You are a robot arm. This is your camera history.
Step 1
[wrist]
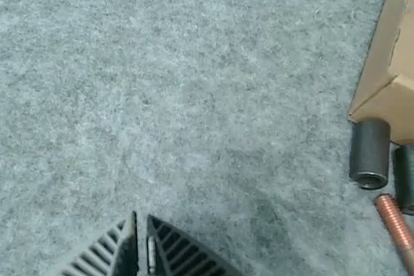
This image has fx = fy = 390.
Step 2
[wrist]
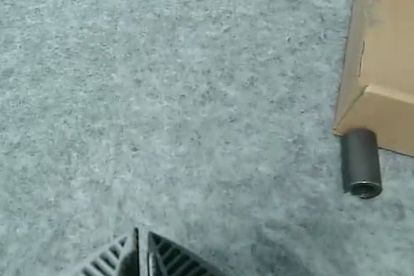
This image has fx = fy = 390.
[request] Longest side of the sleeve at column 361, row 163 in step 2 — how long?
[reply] Measured along its longest side, the sleeve at column 361, row 163 in step 2 is about 4.0 centimetres.
